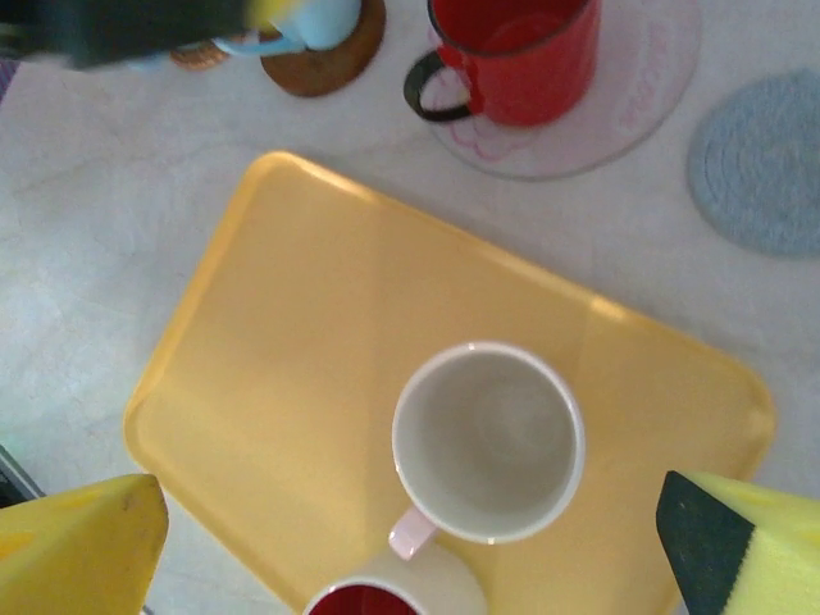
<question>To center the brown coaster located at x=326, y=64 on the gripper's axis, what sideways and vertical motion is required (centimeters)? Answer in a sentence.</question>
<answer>6.4 cm left and 7.1 cm up should do it.</answer>
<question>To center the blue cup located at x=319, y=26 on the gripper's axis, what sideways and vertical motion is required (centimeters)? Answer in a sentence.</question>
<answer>6.3 cm left and 9.6 cm up should do it.</answer>
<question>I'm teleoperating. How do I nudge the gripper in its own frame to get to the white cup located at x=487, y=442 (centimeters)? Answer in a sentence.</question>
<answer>The hand-frame displacement from the fingertips to the white cup located at x=487, y=442 is 4.8 cm right, 13.3 cm down and 16.8 cm forward.</answer>
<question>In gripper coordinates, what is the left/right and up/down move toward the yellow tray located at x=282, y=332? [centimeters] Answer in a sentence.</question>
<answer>The alignment correction needed for the yellow tray located at x=282, y=332 in the tool frame is 9.2 cm left and 10.7 cm down.</answer>
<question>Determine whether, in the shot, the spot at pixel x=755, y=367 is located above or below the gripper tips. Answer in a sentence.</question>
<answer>The spot at pixel x=755, y=367 appears above the gripper tips in the shot.</answer>
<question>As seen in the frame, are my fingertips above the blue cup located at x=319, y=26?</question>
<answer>No.</answer>
